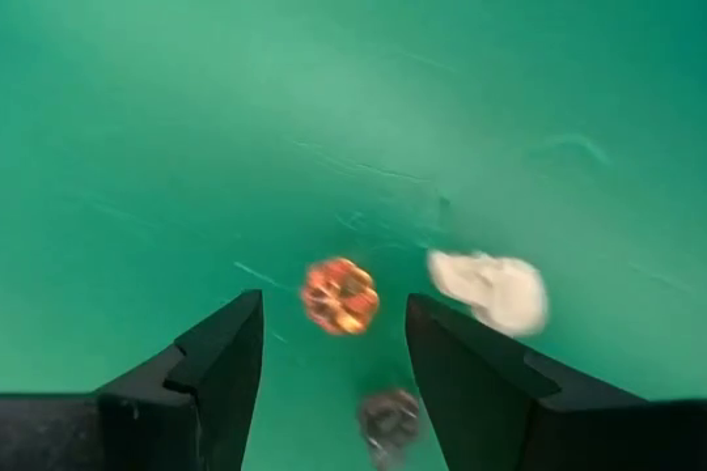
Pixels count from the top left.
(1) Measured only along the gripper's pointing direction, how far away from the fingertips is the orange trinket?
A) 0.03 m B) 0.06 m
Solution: A)
